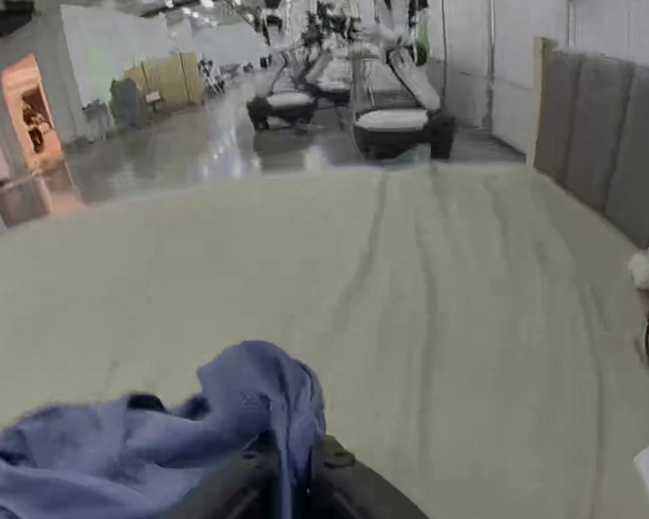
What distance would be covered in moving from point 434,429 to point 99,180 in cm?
389.9

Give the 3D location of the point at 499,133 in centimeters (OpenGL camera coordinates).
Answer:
(157.6, 116.0, -267.7)

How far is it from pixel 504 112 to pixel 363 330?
297.1 centimetres

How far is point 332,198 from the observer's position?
0.71 metres

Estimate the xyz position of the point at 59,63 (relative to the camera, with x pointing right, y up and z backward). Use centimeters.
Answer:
(-493.7, 399.9, -448.3)

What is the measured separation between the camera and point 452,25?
9.635 feet

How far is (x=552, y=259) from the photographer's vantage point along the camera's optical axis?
47.7 centimetres

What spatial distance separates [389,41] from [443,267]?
195.6 cm

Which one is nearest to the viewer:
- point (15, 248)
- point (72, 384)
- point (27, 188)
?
point (72, 384)

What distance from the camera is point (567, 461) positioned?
0.22 metres

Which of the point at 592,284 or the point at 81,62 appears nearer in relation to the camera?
the point at 592,284

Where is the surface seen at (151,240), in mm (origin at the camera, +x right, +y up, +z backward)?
(-346, 44, -621)

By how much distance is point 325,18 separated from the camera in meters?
1.77

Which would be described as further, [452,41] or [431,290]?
[452,41]

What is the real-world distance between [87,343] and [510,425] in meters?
0.53

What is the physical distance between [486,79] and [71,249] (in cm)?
335.1

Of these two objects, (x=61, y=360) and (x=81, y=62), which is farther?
(x=81, y=62)

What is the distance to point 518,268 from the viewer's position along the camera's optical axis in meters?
0.47

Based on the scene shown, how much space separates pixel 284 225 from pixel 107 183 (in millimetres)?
3198

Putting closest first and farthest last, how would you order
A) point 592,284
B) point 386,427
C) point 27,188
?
point 386,427
point 592,284
point 27,188

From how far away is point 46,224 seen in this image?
2.690 feet

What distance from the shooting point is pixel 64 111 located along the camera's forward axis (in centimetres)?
502.7

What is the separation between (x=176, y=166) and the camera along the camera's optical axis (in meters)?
2.93
